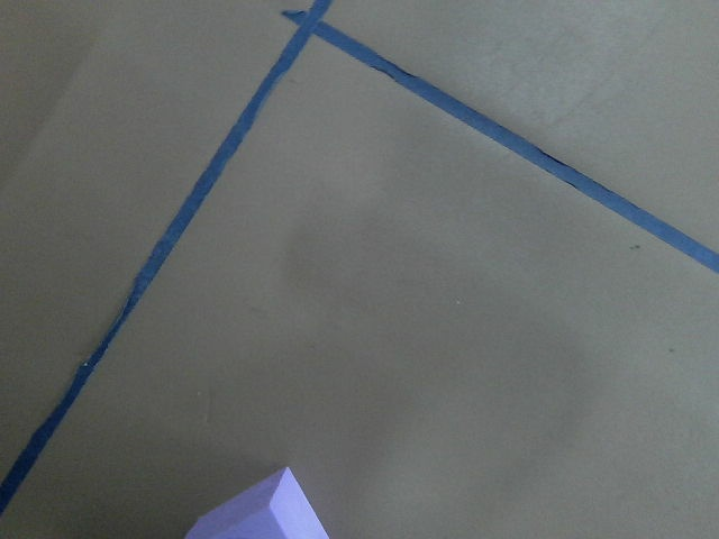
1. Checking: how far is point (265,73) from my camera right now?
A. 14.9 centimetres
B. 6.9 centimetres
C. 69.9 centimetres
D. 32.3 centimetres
D. 32.3 centimetres
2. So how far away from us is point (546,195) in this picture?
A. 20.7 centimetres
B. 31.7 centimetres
B. 31.7 centimetres
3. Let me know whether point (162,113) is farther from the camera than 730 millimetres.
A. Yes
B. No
B. No
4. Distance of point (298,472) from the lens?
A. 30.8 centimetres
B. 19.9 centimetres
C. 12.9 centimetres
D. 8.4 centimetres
A. 30.8 centimetres
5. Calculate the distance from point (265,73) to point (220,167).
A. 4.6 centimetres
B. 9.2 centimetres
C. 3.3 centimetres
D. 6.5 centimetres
D. 6.5 centimetres
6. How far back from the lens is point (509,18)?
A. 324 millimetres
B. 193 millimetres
A. 324 millimetres
